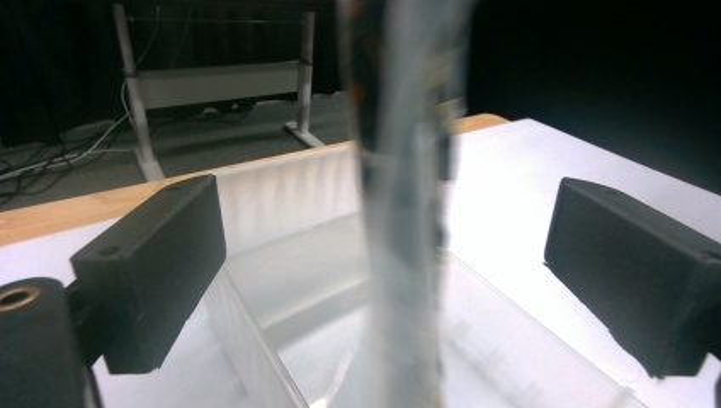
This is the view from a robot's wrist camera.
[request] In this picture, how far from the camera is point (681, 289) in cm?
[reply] 6.3
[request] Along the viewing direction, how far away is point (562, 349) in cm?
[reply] 19.0
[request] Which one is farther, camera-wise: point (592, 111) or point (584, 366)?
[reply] point (592, 111)
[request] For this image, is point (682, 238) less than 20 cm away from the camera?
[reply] Yes.
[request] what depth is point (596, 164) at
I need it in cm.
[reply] 52.5
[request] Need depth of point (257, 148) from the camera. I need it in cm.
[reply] 181.4
